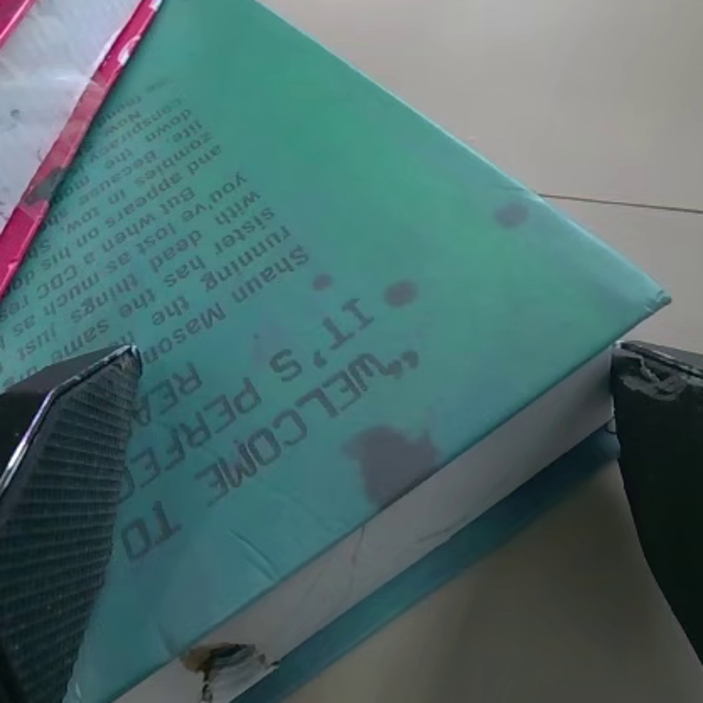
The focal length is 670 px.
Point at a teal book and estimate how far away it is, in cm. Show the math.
Pixel: (375, 327)
Edge pixels: (85, 639), (439, 128)
Size in pixels = √((439 − 85)² + (639 − 128)²) = 622 px
Real size ≈ 9.4 cm
Distance = focal length × real size ÷ size in pixels = 670 × 9.4 ÷ 622 = 10.1 cm
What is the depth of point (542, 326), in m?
0.085
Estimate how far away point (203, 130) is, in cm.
14.4
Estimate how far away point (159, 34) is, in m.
0.185
